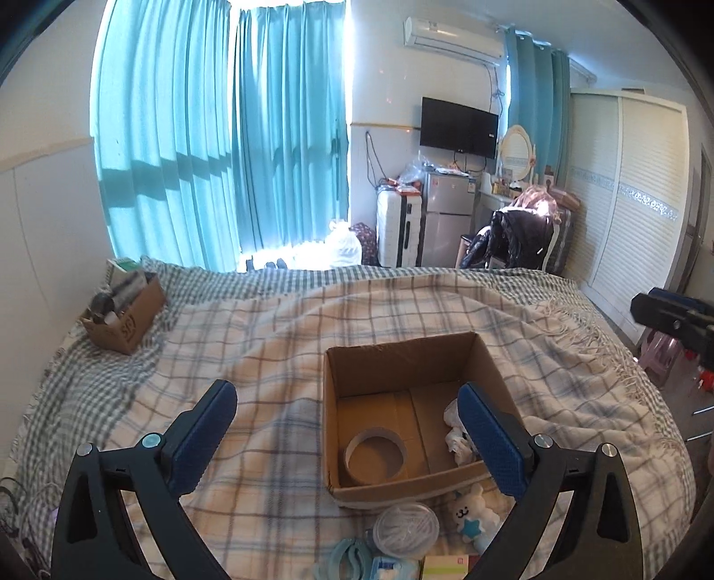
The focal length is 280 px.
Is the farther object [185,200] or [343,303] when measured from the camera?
[185,200]

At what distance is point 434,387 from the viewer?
0.42 meters

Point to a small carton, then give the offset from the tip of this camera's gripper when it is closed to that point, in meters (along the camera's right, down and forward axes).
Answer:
(127, 319), offset (-0.494, -0.006, 0.345)

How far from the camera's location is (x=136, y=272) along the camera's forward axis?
1.724ft

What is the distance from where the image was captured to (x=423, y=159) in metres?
2.14

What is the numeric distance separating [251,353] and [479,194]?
253.8 centimetres

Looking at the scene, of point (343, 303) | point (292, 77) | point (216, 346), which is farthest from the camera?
point (292, 77)

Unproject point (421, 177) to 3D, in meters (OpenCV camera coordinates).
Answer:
(0.601, -1.057, 2.025)

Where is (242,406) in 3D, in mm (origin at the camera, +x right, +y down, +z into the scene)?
(-153, 146, 365)

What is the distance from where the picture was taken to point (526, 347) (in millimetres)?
444

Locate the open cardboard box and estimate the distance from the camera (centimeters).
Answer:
(404, 353), 37.2 centimeters

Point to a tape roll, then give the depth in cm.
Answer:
(377, 455), 33.3 cm

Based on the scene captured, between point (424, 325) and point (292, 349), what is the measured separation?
259 mm

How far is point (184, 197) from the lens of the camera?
1.23 metres

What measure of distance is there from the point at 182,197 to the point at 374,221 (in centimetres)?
174.5

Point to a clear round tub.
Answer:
(406, 529)

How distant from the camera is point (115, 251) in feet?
2.34

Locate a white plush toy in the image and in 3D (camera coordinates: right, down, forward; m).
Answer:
[471, 518], at (0.141, 0.240, 0.220)

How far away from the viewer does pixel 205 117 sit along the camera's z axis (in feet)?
4.19

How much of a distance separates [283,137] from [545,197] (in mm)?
2112

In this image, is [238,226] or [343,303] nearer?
[343,303]

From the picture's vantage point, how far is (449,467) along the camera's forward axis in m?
0.31
